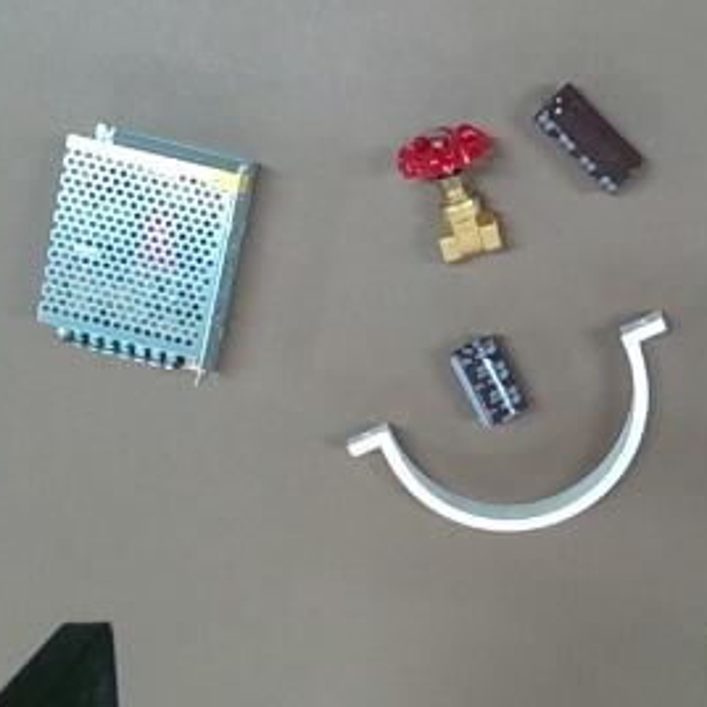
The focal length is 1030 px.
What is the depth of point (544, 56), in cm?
58.5
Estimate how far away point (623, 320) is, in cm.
60.7
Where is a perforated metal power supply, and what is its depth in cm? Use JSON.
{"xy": [146, 233], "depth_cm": 57.5}
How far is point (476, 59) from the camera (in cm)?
58.6
